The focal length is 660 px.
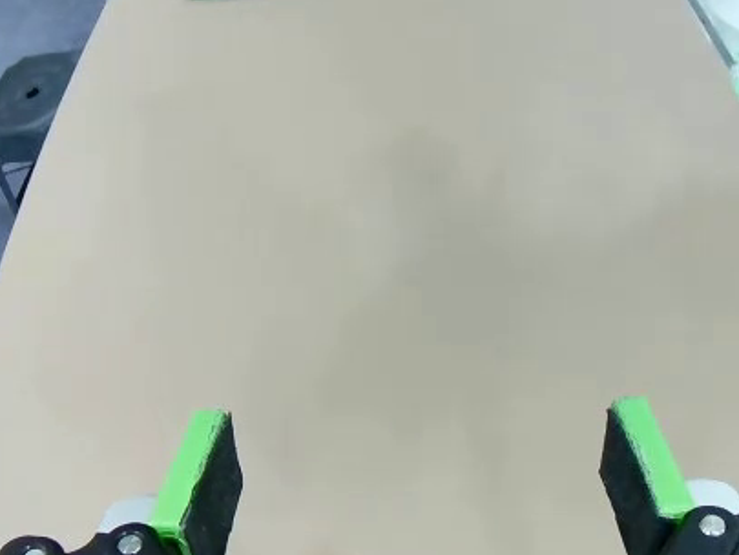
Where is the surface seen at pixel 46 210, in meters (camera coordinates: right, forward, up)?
(-0.258, 0.485, 0.050)

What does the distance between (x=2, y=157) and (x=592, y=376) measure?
4.515 ft

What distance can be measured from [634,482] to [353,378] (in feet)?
0.924

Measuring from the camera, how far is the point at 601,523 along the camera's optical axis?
0.325 meters

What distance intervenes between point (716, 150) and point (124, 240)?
17.66 inches

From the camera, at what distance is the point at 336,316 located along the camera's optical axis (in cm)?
40.9

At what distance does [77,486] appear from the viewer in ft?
1.188

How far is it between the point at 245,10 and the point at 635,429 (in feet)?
1.922

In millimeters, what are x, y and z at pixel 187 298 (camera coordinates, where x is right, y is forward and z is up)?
(-121, 427, -15)

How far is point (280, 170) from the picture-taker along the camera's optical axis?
47.9cm

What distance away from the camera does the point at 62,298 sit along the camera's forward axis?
43.7 cm

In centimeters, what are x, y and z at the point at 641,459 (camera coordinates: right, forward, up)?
(4.8, 11.0, -3.3)

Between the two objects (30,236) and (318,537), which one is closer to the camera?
(318,537)

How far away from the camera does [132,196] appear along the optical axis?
480 millimetres

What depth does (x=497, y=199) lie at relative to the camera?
0.446 meters

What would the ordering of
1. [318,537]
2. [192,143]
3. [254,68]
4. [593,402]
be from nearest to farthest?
1. [318,537]
2. [593,402]
3. [192,143]
4. [254,68]

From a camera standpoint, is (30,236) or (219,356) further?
(30,236)

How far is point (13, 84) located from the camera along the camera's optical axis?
4.352 ft

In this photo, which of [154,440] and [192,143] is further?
[192,143]

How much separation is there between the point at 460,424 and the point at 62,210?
34.1 cm

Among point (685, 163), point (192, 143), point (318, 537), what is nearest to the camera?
point (318, 537)

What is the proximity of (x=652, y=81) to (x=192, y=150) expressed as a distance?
0.379m

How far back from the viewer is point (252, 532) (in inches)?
13.48
